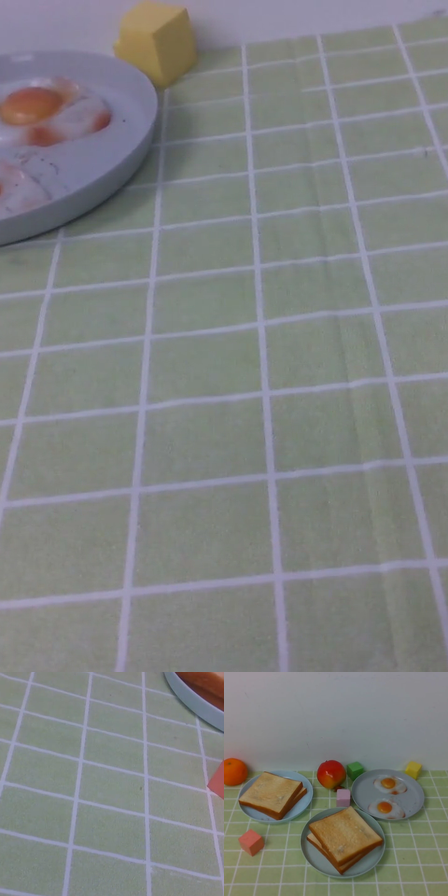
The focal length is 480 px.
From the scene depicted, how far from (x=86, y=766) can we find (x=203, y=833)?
86 millimetres

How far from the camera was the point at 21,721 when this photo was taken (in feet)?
1.078

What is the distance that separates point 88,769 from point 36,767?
0.035 m

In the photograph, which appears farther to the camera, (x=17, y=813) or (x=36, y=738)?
(x=36, y=738)

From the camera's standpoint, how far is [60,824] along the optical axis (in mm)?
268

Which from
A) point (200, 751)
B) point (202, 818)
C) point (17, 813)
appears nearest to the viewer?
point (17, 813)

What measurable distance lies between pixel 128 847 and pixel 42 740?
0.098 m

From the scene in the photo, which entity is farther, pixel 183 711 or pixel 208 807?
pixel 183 711

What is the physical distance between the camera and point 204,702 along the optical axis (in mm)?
391

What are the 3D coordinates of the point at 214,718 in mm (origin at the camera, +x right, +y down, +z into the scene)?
(81, -51, 391)

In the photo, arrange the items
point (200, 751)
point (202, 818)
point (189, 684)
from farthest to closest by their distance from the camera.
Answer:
point (189, 684)
point (200, 751)
point (202, 818)

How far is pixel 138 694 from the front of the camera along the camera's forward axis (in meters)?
0.405

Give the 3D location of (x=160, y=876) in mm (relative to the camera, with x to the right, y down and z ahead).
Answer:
(27, 51, 263)

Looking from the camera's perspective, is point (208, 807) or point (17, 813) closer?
point (17, 813)

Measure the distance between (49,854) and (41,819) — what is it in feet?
0.080

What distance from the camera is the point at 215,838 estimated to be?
0.987ft

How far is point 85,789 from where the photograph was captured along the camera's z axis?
0.297m

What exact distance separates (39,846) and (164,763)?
12.9 cm

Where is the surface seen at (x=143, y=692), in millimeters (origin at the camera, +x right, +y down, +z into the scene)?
(26, -76, 409)

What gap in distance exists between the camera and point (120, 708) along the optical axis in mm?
379

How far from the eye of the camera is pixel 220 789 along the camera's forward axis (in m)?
0.332

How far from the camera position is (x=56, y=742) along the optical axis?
0.323m
